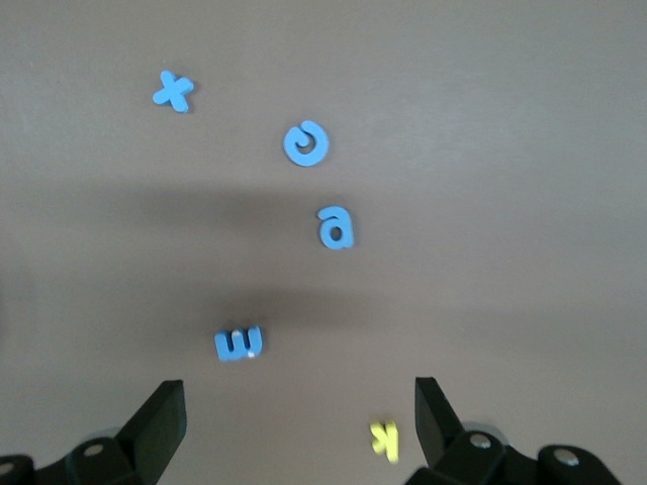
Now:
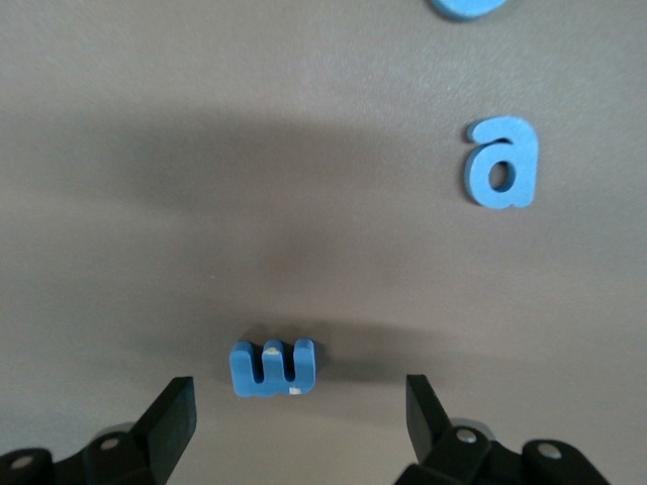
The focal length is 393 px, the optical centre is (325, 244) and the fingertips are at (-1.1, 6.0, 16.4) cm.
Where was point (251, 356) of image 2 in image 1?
[226, 336]
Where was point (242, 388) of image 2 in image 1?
[222, 356]
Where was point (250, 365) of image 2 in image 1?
[225, 341]
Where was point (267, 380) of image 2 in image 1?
[235, 349]
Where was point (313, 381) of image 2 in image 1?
[261, 347]
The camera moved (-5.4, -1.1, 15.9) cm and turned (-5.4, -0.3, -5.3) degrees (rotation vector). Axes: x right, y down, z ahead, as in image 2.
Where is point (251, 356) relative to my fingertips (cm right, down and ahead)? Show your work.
In image 1: (226, 336)
Lens distortion: small
With the camera's turn undone = (226, 336) rotated by (5.4, 0.3, 5.3) degrees = (224, 288)
Parallax in y = 288 - 356 = -68 px
Pixels from centre = 288 - 244 = 44 px
Depth = (focal length · move down - pixels from centre · move ahead) / parallax = (393 · (-1.1) - 44 · 15.9) / (-68) = (-432.3 - 699.6) / (-68) = -1131.9 / (-68) = 16.6 cm
Right of the camera = (x - centre x) · depth / focal length = (251 - 325) · 16.6 / 393 = -3.1 cm
Down from the camera = (y - centre y) · depth / focal length = (356 - 244) · 16.6 / 393 = 4.7 cm
From the fingertips = (right, down, depth) - fingertips = (-3.1, 4.7, 16.6) - (-1.1, 6.0, 16.4) = (-2.0, -1.3, 0.2) cm
Is that point where the fingertips would close? maybe
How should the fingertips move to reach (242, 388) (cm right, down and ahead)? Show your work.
In image 1: (222, 356)
Lens distortion: small
With the camera's turn undone = (222, 356) rotated by (5.4, 0.3, 5.3) degrees = (218, 307)
Parallax in y = 307 - 388 = -81 px
Pixels from centre = 307 - 244 = 63 px
Depth = (focal length · move down - pixels from centre · move ahead) / parallax = (393 · (-1.1) - 63 · 15.9) / (-81) = (-432.3 - 1001.7) / (-81) = -1434 / (-81) = 17.7 cm
Right of the camera = (x - centre x) · depth / focal length = (242 - 325) · 17.7 / 393 = -3.7 cm
Down from the camera = (y - centre y) · depth / focal length = (388 - 244) · 17.7 / 393 = 6.5 cm
From the fingertips = (right, down, depth) - fingertips = (-3.7, 6.5, 17.7) - (-1.1, 6.0, 16.4) = (-2.6, 0.5, 1.3) cm
Is that point where the fingertips would close? maybe
